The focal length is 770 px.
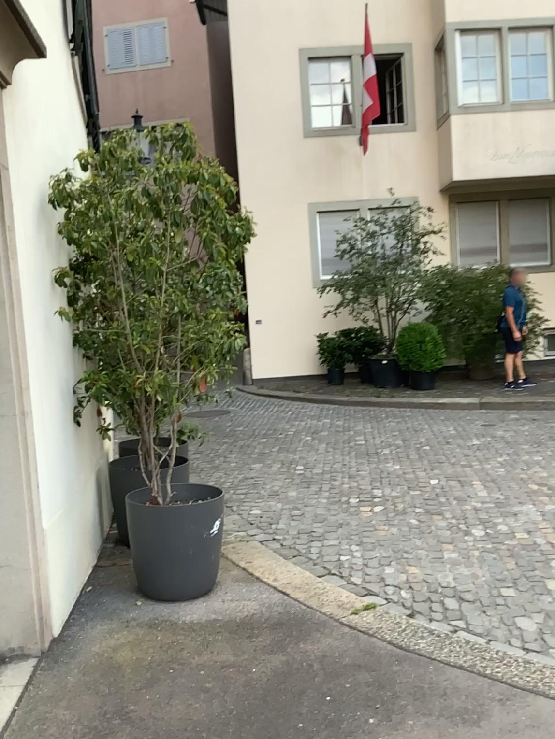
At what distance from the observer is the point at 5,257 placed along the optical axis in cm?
336

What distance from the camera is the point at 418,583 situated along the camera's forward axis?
13.8 feet

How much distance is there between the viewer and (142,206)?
13.8 ft

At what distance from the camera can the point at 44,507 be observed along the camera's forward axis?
141 inches

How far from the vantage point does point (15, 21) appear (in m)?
3.37

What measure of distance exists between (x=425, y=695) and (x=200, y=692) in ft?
2.89

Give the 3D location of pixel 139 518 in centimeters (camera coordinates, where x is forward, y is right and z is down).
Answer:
(405, -73, 78)

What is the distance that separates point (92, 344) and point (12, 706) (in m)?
2.33

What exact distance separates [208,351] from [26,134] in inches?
56.0

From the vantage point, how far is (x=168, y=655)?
3363 mm

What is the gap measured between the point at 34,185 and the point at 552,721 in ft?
11.0

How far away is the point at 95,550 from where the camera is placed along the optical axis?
4876mm

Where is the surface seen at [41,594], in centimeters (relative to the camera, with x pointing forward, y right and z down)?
(348, -107, 102)

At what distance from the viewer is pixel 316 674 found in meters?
3.15

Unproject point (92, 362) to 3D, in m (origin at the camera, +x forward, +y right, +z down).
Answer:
(4.76, -1.14, -0.04)

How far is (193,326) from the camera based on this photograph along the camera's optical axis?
13.8ft
